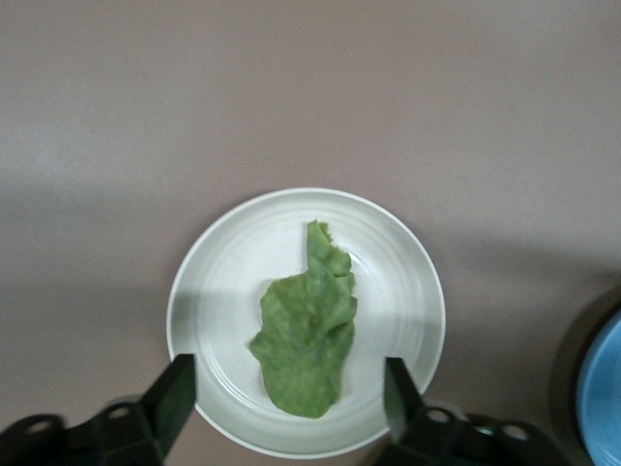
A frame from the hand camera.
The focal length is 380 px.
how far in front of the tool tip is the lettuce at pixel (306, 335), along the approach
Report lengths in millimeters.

111

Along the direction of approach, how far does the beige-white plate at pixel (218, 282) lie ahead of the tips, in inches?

4

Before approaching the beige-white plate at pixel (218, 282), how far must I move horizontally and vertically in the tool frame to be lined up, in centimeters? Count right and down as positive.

[-6, -2]

